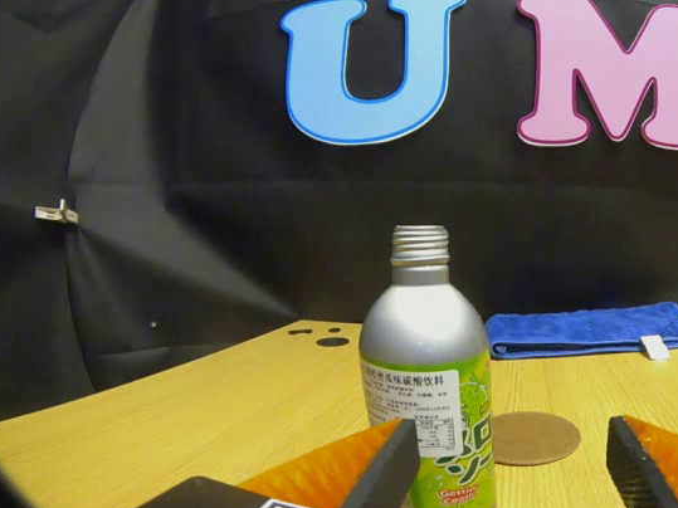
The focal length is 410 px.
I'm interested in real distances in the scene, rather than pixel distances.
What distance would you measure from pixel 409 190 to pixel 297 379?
0.366 meters

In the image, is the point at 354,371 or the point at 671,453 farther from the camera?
the point at 354,371

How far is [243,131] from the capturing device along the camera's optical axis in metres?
0.710

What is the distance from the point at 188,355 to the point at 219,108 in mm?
540

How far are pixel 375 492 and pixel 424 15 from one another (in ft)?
2.268

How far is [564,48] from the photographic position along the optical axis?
1.562 feet

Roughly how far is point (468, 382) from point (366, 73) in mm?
593

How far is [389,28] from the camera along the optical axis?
0.576 m

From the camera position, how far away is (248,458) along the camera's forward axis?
0.996 ft

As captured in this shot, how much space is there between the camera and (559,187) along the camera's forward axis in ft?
1.787

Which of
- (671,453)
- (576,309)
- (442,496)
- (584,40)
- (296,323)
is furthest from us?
(296,323)

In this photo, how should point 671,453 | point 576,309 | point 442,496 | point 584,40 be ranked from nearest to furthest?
point 671,453
point 442,496
point 584,40
point 576,309

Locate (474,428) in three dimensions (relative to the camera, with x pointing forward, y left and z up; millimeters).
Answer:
(164, -55, -93)

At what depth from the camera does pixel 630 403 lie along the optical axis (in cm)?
29.1

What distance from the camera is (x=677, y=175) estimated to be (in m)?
0.461

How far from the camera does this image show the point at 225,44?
69.7 centimetres

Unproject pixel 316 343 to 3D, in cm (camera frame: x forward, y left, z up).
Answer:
(65.3, 4.5, -16.4)

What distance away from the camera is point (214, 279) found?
789 mm

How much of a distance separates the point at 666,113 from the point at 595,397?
51.3 centimetres

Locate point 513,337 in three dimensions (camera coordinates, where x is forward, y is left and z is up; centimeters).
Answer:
(52.7, -24.3, -14.1)

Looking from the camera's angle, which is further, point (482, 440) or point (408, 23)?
point (408, 23)

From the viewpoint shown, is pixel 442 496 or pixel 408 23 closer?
pixel 442 496

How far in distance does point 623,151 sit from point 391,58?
41.7 centimetres
